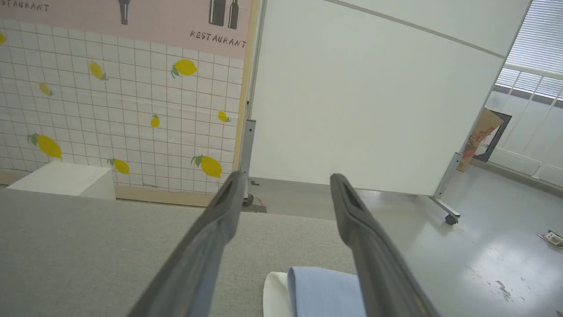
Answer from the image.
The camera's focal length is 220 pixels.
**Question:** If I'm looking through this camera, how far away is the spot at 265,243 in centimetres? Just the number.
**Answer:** 35.8

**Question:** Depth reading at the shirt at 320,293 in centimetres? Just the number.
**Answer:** 25.2

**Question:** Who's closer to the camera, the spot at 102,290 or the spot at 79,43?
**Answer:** spot at 102,290

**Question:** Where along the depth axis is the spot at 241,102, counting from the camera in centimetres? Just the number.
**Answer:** 79.6

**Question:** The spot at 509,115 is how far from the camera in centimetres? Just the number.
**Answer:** 216.8

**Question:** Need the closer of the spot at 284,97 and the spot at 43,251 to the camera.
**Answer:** spot at 43,251

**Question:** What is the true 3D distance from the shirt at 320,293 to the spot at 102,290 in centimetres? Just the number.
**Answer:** 24.3

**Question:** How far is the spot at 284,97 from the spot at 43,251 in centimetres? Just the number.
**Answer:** 86.8

